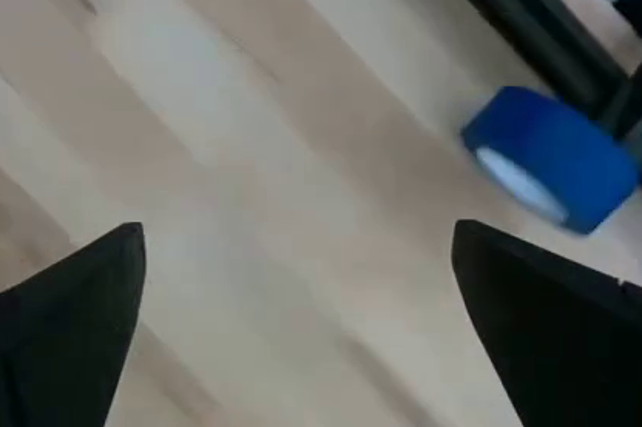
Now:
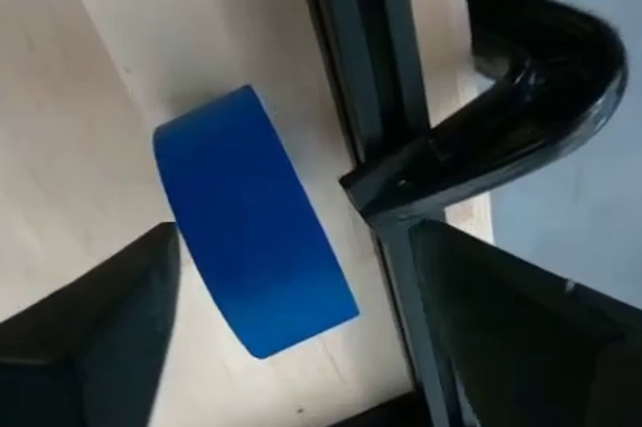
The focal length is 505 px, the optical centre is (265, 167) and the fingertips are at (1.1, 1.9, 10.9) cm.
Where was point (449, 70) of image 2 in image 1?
[628, 48]
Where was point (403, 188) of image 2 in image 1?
[630, 113]
